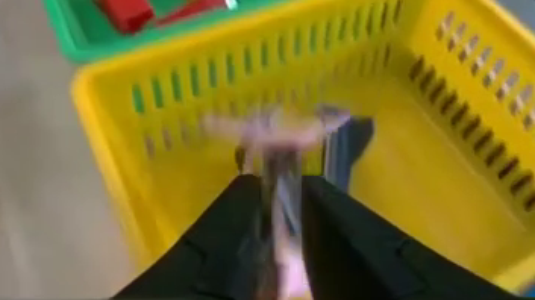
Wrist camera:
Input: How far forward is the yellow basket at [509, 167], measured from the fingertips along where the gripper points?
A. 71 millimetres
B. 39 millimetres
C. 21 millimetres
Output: A. 71 millimetres
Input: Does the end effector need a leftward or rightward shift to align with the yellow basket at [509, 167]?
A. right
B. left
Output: A. right
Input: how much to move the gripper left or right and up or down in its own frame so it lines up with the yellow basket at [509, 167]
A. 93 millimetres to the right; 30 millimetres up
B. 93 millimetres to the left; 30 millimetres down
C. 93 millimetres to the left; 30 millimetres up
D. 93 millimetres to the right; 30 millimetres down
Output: D. 93 millimetres to the right; 30 millimetres down
